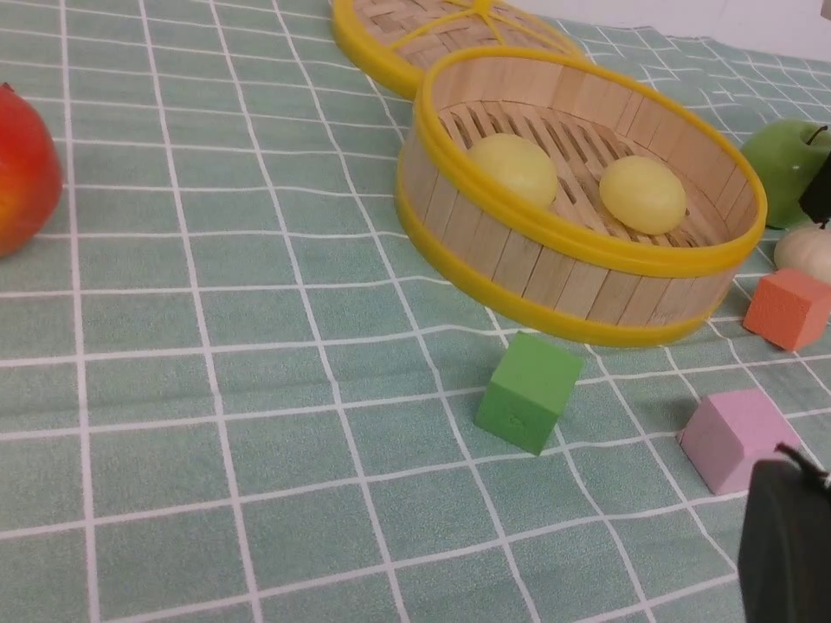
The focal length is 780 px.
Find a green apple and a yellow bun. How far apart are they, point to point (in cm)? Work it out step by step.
Green apple: pixel (787, 150), depth ≈ 54.2 cm
Yellow bun: pixel (640, 184), depth ≈ 46.3 cm
Difference across the image ≈ 12.0 cm
Depth difference = 54.2 − 46.3 = 7.9 cm
Total distance = √(difference across the image² + depth difference²) = √(12.0² + 7.9²) = 14.4 cm
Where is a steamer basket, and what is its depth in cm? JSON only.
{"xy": [609, 286], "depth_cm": 39.7}
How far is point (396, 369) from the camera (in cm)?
36.1
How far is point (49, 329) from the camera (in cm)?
31.6
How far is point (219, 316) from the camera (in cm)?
35.0
